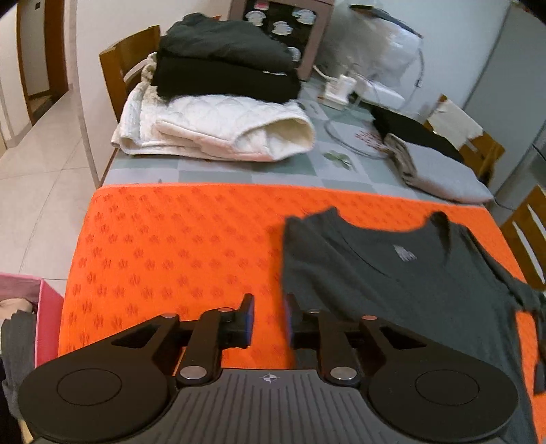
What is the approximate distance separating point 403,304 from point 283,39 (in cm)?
69.0

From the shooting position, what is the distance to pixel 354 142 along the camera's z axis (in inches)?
18.12

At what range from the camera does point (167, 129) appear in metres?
0.283

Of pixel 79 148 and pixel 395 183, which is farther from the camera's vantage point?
pixel 79 148

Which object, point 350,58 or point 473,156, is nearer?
point 350,58

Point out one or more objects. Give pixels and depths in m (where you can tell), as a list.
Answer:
- tabletop (218, 174): 0.314 m
- orange cloth cover (177, 246): 0.238 m
- dark grey shirt (392, 283): 0.261 m
- floor (38, 164)
- white blanket (218, 133): 0.285 m
- black folded clothes (225, 68): 0.300 m

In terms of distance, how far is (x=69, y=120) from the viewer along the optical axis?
156.7cm

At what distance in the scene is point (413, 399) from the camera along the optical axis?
0.043 metres

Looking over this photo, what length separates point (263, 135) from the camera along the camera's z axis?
0.992ft

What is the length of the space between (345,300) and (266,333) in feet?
0.245

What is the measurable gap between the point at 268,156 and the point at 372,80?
0.529 m

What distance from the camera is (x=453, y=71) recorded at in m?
0.809

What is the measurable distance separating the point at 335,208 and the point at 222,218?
13.1 centimetres

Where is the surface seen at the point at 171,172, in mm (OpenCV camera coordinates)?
(-123, -83, 298)

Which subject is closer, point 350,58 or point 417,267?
point 417,267

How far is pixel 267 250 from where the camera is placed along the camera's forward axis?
10.17 inches

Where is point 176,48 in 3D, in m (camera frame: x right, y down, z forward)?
(-0.127, -0.257, 0.258)

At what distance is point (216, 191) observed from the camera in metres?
0.294
